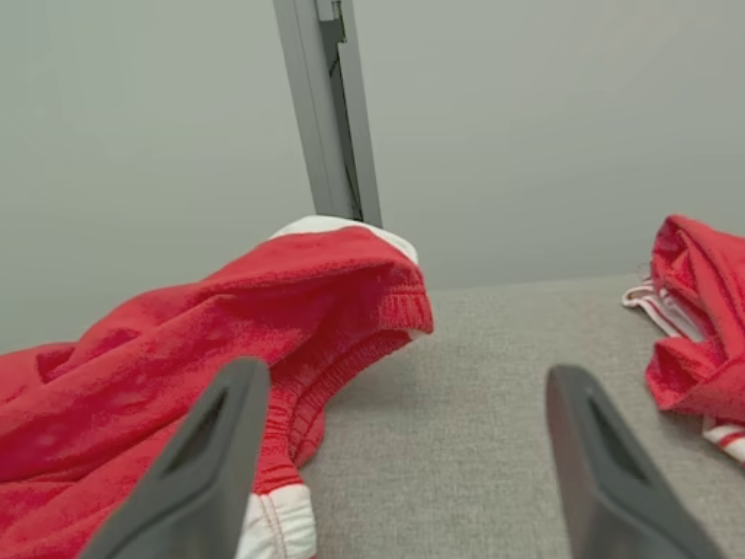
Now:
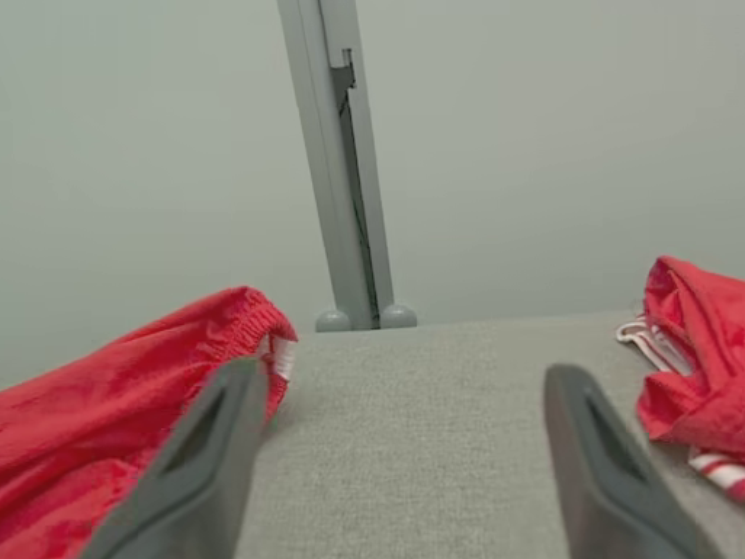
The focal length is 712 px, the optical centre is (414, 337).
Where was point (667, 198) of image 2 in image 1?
[671, 158]
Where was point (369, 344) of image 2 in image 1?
hidden
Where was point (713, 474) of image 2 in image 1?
[731, 446]
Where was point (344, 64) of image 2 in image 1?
[334, 17]
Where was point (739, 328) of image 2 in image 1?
out of view
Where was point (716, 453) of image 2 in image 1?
[734, 425]
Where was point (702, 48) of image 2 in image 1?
out of view
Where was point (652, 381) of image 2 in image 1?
[662, 347]
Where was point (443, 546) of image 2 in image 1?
[439, 526]
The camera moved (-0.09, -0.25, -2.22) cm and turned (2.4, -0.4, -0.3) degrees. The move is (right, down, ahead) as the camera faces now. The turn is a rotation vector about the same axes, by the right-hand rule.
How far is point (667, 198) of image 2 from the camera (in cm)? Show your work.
In image 1: (671, 158)
Lens distortion: small
With the camera's turn undone = (671, 158) rotated by (-2.4, 0.4, 0.3) degrees = (675, 190)
Parallax in x = 675 - 667 = 8 px, too small to triangulate
Depth ≈ 67.4 cm
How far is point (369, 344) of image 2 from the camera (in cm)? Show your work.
In image 1: hidden, so can't triangulate
Depth ≈ 43.9 cm
